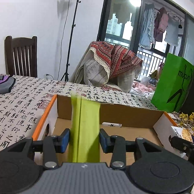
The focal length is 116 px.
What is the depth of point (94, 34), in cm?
149.8
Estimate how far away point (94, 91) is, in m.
0.50
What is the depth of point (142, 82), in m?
3.17
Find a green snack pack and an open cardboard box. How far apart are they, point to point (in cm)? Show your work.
Green snack pack: pixel (86, 128), depth: about 13.3 cm
Open cardboard box: pixel (130, 115), depth: about 30.4 cm
Difference in the image plane: about 12.7 cm
Depth difference = 30.4 - 13.3 = 17.1 cm
Distance = sqrt(difference in the image plane^2 + depth difference^2) = sqrt(12.7^2 + 17.1^2) = 21.3 cm
